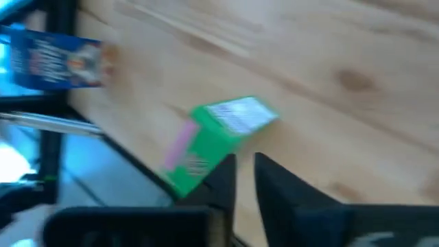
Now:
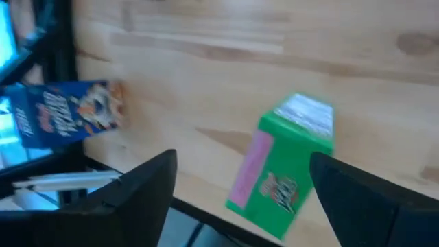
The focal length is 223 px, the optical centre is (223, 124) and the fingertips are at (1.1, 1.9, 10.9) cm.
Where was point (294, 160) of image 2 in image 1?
[205, 144]
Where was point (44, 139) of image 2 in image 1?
[31, 80]
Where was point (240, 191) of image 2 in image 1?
[170, 159]
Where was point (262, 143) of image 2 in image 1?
[187, 126]
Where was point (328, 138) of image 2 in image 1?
[234, 135]
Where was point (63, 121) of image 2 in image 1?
[52, 68]
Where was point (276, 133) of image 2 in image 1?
[202, 123]
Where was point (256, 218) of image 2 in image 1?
[177, 181]
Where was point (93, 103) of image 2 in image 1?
[83, 59]
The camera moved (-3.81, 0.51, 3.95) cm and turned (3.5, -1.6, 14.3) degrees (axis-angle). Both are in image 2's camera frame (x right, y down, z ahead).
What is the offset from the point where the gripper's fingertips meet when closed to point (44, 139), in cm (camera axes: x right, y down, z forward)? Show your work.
Same point in image 1: (31, 80)
Lens distortion: small
Corrected for the turn = (31, 80) rotated by (-3.5, 1.6, -14.3) degrees = (39, 141)
Shift in x = 39 - 44 = -5 px, too small to triangulate
Depth ~ 24.7 cm
Right of the camera ~ -20.1 cm
Down from the camera ~ 1.7 cm
From the fingertips = (right, down, depth) - fingertips = (-20.1, 1.7, 24.7) - (1.1, 1.9, 10.9) = (-21.2, -0.2, 13.8) cm
Between the fingers? no
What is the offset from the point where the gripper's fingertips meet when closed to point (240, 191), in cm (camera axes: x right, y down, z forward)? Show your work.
Same point in image 1: (170, 159)
Lens distortion: small
Corrected for the turn = (170, 159) rotated by (-3.5, 1.6, -14.3) degrees = (188, 184)
Shift in x = 188 - 240 = -52 px
Pixels from centre = 188 - 223 = -35 px
Depth = (focal length * move right - pixels from centre * move ahead) / shift = (223 * (-3.81) - (-35) * 3.95) / (-52) = (-849.63 - (-138.25)) / (-52) = -711.38 / (-52) = 13.7 cm
Right of the camera = (x - centre x) * depth / focal length = (240 - 223) * 13.7 / 223 = 1.0 cm
Down from the camera = (y - centre y) * depth / focal length = (191 - 124) * 13.7 / 223 = 4.1 cm
From the fingertips = (right, down, depth) - fingertips = (1.0, 4.1, 13.7) - (1.1, 1.9, 10.9) = (-0.1, 2.2, 2.8) cm
Between the fingers? no
